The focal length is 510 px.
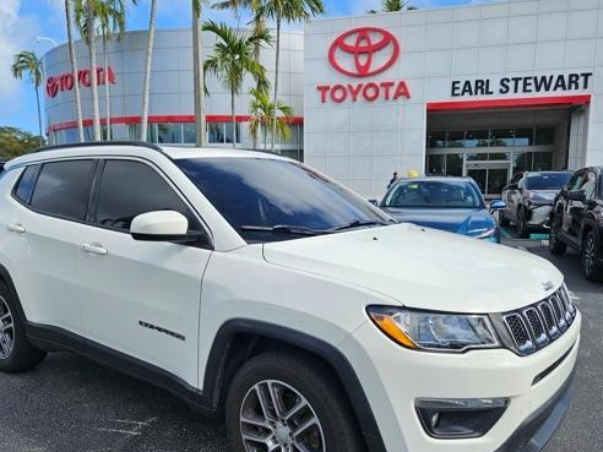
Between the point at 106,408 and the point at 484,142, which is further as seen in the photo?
the point at 484,142

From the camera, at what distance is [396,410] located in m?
1.95

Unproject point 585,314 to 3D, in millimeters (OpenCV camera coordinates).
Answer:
(3273, 1018, 5797)

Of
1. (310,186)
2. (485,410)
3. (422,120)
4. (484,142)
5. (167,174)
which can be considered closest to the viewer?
(485,410)

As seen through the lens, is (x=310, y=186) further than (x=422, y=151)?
No

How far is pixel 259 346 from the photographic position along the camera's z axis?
2.48 m

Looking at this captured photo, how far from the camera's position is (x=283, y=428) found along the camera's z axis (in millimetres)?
2288

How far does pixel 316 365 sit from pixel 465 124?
26722 millimetres

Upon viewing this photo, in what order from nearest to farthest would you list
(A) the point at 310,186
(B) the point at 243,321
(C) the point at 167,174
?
(B) the point at 243,321 → (C) the point at 167,174 → (A) the point at 310,186

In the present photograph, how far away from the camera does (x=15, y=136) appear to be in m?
76.5

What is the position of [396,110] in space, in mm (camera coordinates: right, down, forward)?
(4230, -5101, 22982)

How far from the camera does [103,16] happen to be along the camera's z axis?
16.3 meters

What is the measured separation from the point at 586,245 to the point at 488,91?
52.2ft

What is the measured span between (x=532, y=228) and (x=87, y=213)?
11.7 metres

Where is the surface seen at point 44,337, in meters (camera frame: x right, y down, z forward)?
(-1.79, 0.78, 3.59)

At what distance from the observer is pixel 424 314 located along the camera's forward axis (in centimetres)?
198

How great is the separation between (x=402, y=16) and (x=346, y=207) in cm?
2150

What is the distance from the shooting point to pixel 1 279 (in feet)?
13.2

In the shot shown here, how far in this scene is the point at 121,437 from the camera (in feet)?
10.1

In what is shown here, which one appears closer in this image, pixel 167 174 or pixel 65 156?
pixel 167 174

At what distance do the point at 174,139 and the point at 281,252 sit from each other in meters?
28.6

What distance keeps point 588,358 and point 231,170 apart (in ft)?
11.7

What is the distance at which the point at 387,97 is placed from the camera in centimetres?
2293
